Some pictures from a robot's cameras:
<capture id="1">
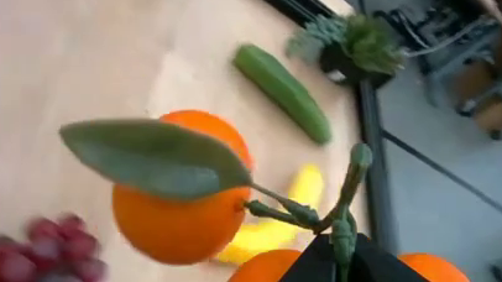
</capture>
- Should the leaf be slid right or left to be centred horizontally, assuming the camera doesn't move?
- Right.
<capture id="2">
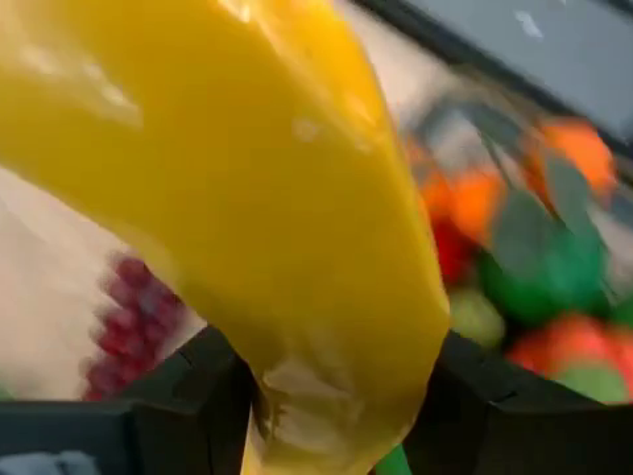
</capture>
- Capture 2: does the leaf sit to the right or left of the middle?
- Right.
